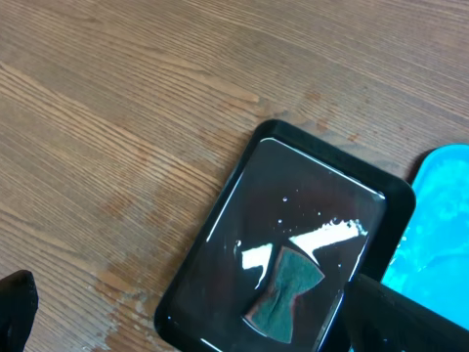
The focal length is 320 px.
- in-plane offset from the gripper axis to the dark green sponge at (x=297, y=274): 122 millimetres to the right, then 188 millimetres down.
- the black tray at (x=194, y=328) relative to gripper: 5 millimetres to the right, then 240 millimetres down, then 176 millimetres forward.
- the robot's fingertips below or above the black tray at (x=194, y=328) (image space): Above.
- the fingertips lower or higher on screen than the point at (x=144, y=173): Lower.
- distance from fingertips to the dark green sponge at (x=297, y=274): 304 millimetres.
